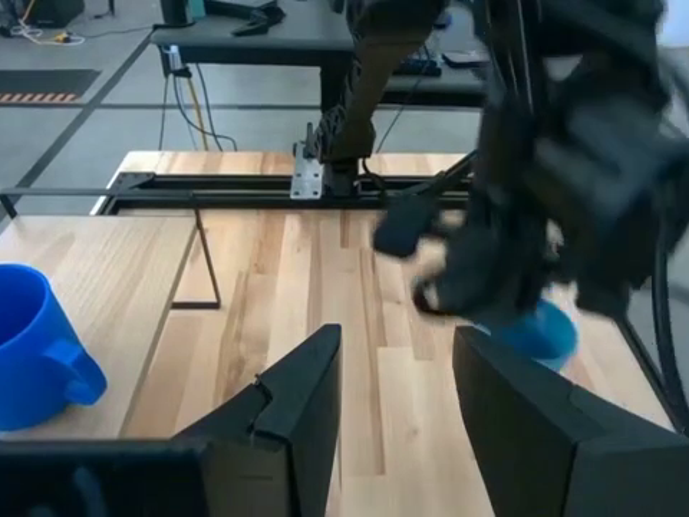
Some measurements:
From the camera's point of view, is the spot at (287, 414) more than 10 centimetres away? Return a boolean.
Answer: false
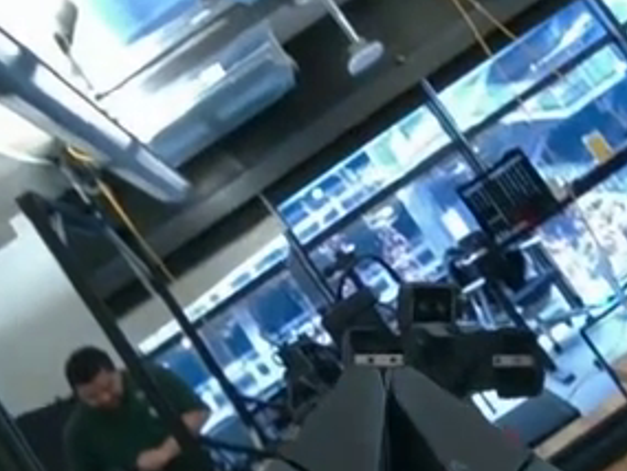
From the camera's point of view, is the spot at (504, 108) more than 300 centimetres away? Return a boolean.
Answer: true
